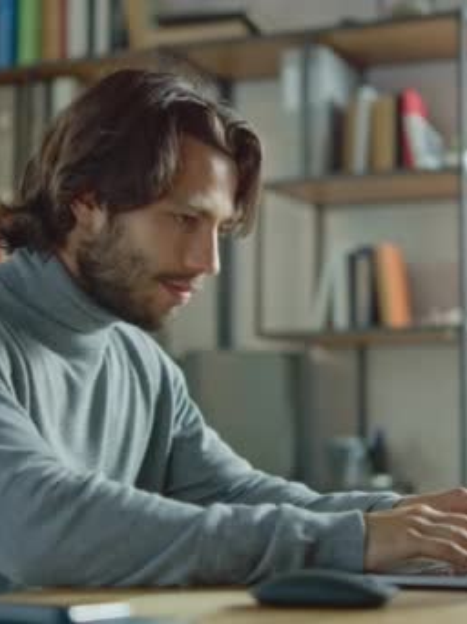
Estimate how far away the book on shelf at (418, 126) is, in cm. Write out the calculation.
Endpoints: (415, 89), (418, 170)
True size ≈ 19.7 cm
Size in pixels = √((418 − 415)² + (170 − 89)²) = 81 px
Focal length ≈ 1420 px
Distance from the camera = focal length × true size ÷ size in pixels = 1420 × 19.7 ÷ 81 = 345.4 cm
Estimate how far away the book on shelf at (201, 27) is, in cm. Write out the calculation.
Endpoints: (154, 30), (256, 23)
True size ≈ 26.4 cm
Size in pixels = √((256 − 154)² + (30 − 23)²) = 102 px
Distance from the camera = focal length × true size ÷ size in pixels = 1420 × 26.4 ÷ 102 = 367.5 cm
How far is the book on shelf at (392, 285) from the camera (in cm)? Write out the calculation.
Endpoints: (389, 242), (395, 328)
True size ≈ 21.3 cm
Size in pixels = √((395 − 389)² + (328 − 242)²) = 86 px
Distance from the camera = focal length × true size ÷ size in pixels = 1420 × 21.3 ÷ 86 = 351.7 cm
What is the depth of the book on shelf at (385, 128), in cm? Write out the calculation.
Endpoints: (383, 92), (383, 173)
True size ≈ 19.7 cm
Size in pixels = 173 − 92 = 81 px
Distance from the camera = focal length × true size ÷ size in pixels = 1420 × 19.7 ÷ 81 = 345.4 cm
